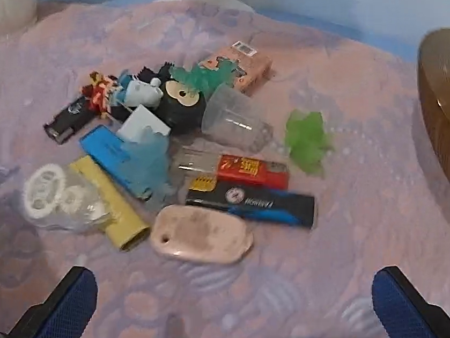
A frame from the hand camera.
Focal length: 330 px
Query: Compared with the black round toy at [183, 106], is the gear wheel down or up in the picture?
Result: down
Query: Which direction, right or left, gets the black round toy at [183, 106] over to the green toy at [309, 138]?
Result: right
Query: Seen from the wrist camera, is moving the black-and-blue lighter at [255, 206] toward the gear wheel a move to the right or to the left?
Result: left
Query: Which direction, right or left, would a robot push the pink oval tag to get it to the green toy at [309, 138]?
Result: right
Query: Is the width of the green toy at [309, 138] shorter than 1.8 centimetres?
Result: nope
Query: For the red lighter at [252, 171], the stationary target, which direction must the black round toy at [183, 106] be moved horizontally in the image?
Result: right
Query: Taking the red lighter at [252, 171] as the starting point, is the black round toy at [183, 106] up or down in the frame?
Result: up
